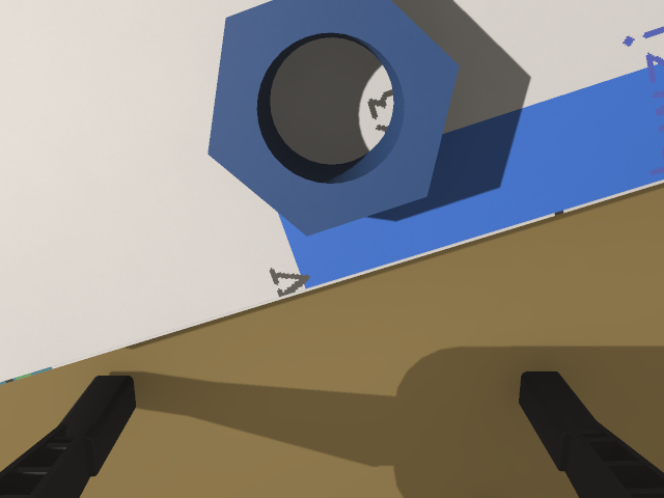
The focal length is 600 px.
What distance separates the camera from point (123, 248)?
0.130 m

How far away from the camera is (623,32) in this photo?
0.379ft

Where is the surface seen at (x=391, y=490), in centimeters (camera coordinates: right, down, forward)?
(1.8, 7.3, 18.3)

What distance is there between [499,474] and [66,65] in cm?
15.9

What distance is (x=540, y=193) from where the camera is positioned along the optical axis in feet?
0.410

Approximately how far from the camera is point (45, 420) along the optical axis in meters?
0.177

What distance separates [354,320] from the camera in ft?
0.548

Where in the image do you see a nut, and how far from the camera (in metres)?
(304, 178), 0.104 metres

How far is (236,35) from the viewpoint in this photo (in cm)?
9.7

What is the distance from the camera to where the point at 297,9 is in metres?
0.096

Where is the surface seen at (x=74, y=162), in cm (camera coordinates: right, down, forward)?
(-5.3, -1.8, 12.4)

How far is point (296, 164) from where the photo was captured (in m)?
0.112
